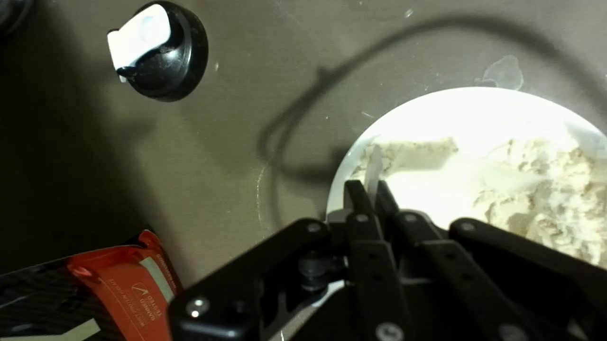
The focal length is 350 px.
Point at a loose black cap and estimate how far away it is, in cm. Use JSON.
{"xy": [168, 61], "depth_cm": 31.6}
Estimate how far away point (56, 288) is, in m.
0.26
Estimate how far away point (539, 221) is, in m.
0.18
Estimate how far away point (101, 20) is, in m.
0.39
